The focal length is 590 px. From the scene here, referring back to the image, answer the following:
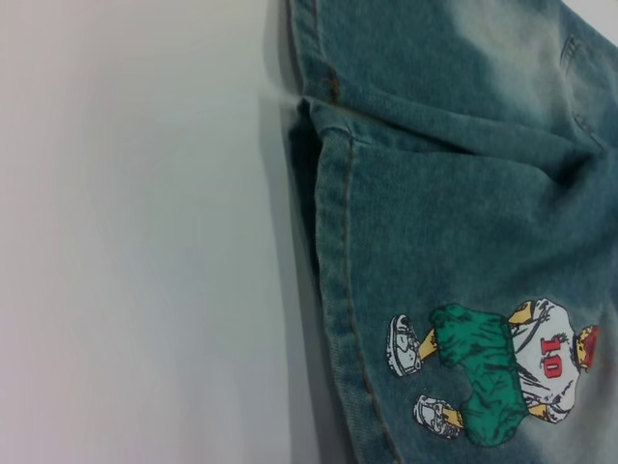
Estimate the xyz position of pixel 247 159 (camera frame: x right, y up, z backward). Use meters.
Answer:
(-0.020, 0.028, -0.219)

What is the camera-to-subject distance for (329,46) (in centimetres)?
26.2

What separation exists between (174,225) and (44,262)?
0.04 m

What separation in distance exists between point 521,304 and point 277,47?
169 millimetres

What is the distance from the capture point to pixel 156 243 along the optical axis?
185 millimetres

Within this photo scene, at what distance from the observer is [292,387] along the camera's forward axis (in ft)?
0.65

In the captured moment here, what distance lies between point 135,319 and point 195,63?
99 mm

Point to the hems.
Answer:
(335, 246)

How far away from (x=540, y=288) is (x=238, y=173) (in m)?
0.18

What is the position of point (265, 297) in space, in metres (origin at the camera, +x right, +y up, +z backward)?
(-0.013, -0.022, -0.204)

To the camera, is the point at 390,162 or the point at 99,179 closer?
the point at 99,179

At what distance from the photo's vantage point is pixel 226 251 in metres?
0.20

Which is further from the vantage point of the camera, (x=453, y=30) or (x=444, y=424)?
(x=453, y=30)

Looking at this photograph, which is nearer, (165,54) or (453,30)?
(165,54)

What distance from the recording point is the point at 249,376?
19.1 centimetres

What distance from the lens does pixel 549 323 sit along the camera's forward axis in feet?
0.99

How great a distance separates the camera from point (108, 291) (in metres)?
0.17

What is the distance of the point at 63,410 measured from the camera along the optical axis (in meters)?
0.15
